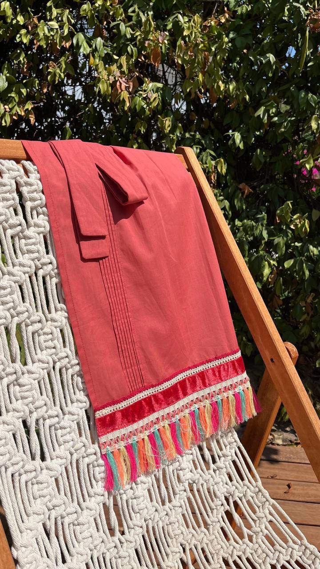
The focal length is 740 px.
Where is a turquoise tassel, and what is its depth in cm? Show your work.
Pixel: (114, 470)
Edges: (107, 448), (118, 489)
Size in pixels = √((118 − 107)² + (489 − 448)²) = 42 px
Real size ≈ 9.8 cm
Distance from the camera = focal length × real size ÷ size in pixels = 740 × 9.8 ÷ 42 = 172.7 cm
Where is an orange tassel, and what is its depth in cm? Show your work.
Pixel: (119, 466)
Edges: (115, 448), (123, 486)
Size in pixels = √((123 − 115)² + (486 − 448)²) = 39 px
Real size ≈ 8.9 cm
Distance from the camera = focal length × real size ÷ size in pixels = 740 × 8.9 ÷ 39 = 168.9 cm
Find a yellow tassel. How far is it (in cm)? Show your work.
Pixel: (125, 465)
Edges: (122, 446), (128, 482)
Size in pixels = √((128 − 122)² + (482 − 446)²) = 36 px
Real size ≈ 8.4 cm
Distance from the camera = focal length × real size ÷ size in pixels = 740 × 8.4 ÷ 36 = 172.7 cm
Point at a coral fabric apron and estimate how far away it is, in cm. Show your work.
Pixel: (142, 302)
Edges: (99, 146), (182, 453)
Size in pixels = √((182 − 99)² + (453 − 146)²) = 318 px
Real size ≈ 79.0 cm
Distance from the camera = focal length × real size ÷ size in pixels = 740 × 79.0 ÷ 318 = 183.8 cm
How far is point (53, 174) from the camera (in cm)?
168.9
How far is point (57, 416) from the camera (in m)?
1.649
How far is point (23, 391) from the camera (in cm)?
159.1
